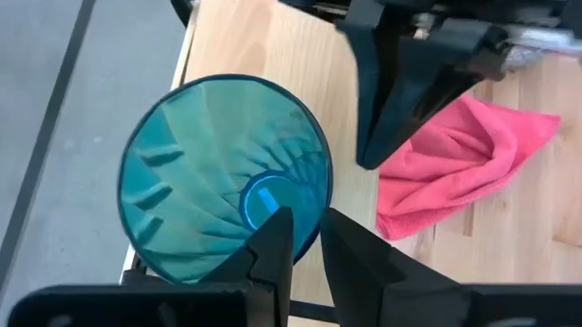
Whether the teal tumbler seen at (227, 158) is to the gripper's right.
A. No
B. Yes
A

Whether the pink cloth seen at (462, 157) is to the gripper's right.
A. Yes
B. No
A

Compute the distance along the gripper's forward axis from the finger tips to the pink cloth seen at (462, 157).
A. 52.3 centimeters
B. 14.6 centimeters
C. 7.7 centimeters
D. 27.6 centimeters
D

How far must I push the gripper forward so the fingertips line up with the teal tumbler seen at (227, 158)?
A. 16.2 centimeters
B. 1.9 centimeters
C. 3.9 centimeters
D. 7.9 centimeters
C

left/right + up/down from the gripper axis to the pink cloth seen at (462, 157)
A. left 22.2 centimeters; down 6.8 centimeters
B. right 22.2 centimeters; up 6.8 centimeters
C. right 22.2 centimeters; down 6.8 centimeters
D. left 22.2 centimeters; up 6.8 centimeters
C

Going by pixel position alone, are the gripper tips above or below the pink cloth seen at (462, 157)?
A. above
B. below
B

